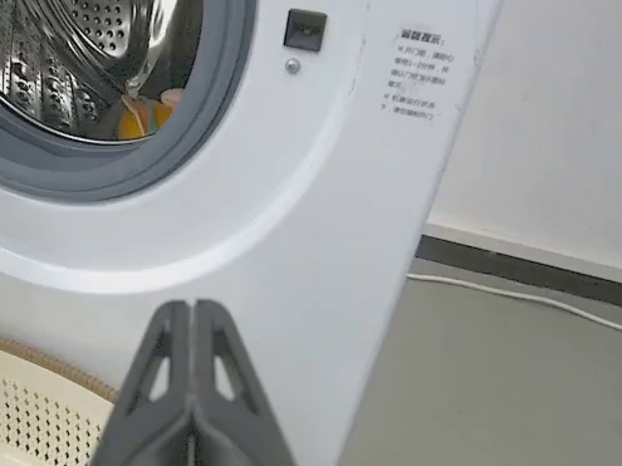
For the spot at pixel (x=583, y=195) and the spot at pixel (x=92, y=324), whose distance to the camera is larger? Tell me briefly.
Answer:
Probably the spot at pixel (x=583, y=195).
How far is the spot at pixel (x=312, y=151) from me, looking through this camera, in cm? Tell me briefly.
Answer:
41.8 cm.
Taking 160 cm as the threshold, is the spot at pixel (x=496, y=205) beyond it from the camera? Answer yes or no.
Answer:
No.
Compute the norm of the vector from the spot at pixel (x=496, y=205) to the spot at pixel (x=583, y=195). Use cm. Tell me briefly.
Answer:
Estimated: 11.1 cm.
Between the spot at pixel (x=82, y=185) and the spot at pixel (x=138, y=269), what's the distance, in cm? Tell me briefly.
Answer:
About 8.4 cm, straight-line.
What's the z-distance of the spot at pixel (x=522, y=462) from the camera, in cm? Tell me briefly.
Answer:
76.0 cm or so.
